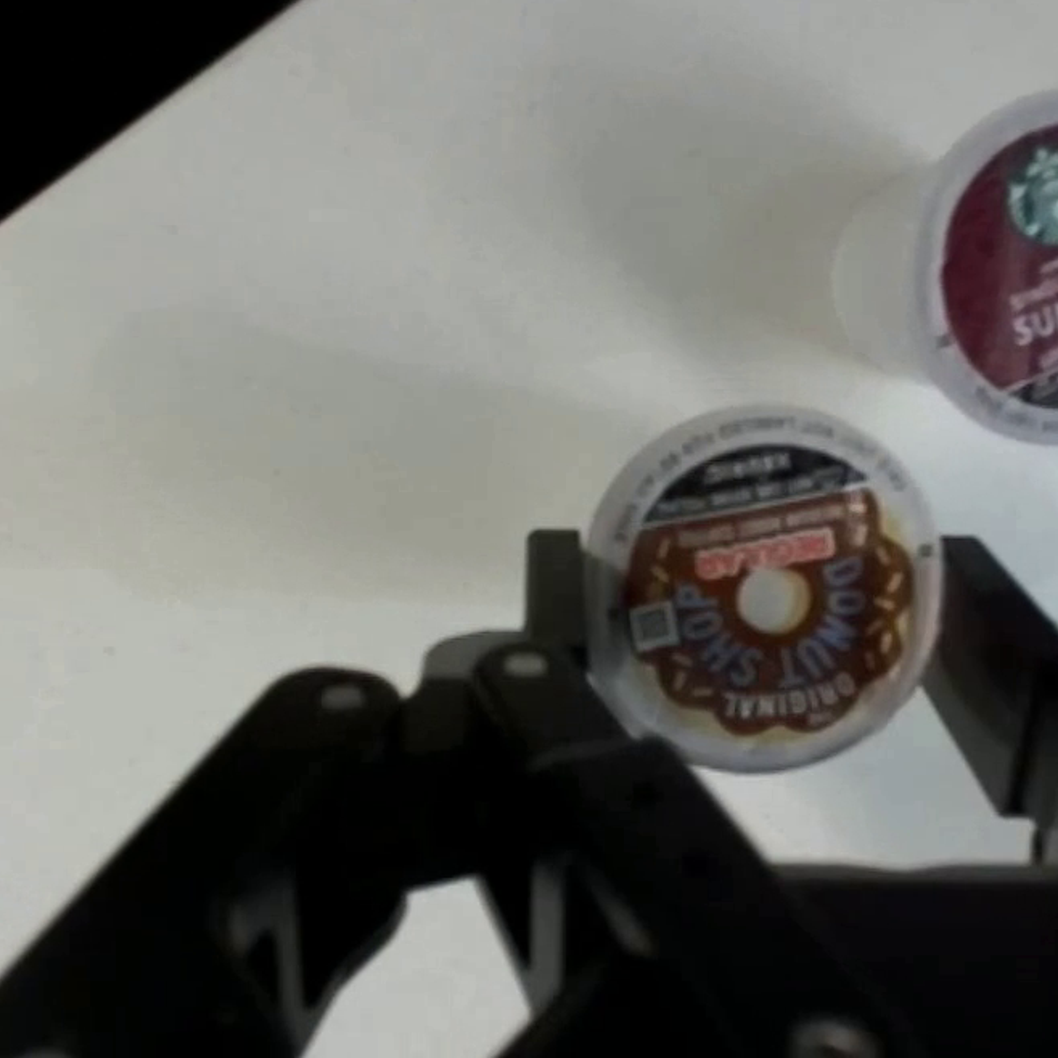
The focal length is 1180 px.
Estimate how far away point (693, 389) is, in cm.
21.1
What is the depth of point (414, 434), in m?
0.206
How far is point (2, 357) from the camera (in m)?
0.195
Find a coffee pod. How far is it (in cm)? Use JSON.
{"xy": [759, 541], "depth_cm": 15.7}
